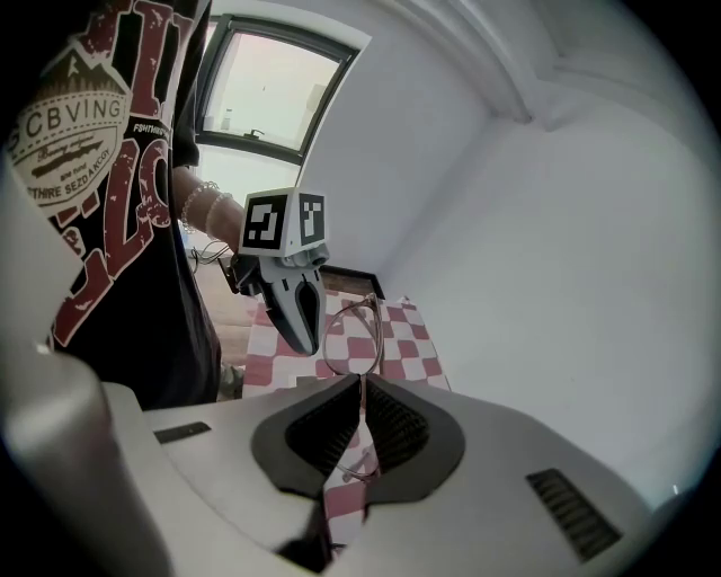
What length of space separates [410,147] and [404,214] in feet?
1.817

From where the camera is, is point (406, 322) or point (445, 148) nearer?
point (406, 322)

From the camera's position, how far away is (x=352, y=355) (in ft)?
1.422

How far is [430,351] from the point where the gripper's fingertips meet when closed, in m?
0.574

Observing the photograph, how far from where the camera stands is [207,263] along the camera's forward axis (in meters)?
1.119

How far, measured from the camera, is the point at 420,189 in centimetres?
123.6

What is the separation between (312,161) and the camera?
2.975ft

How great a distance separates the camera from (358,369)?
41.5 cm

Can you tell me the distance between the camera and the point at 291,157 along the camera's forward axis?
1.039 m

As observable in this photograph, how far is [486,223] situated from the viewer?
927mm

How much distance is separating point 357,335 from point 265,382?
0.271m

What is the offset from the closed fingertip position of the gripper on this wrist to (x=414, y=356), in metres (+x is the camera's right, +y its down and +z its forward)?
(0.179, 0.174, 0.424)

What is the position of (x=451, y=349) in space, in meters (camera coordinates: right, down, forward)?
(0.612, 0.424, 1.056)

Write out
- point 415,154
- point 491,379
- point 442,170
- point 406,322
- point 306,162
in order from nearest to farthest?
point 406,322, point 491,379, point 306,162, point 415,154, point 442,170

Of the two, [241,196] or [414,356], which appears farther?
[241,196]

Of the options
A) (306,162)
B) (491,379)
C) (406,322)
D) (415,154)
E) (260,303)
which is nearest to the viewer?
(260,303)

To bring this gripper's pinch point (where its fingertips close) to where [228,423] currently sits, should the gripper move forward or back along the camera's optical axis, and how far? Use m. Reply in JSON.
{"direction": "back", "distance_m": 0.066}

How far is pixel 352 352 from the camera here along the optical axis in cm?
44.0

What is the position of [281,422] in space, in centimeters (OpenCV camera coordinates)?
(-2.8, 4.7, 4.7)

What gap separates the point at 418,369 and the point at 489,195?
1.174 meters

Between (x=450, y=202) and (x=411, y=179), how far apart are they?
349mm

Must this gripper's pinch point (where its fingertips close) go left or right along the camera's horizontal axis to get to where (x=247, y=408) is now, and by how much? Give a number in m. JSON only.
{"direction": "left", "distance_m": 0.038}

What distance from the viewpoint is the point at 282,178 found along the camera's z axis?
1.165m

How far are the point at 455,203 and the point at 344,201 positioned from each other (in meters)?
0.850

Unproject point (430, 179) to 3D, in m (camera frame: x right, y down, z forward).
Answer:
(0.553, -0.872, 1.180)

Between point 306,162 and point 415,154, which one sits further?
point 415,154

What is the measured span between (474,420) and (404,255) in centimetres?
161.2
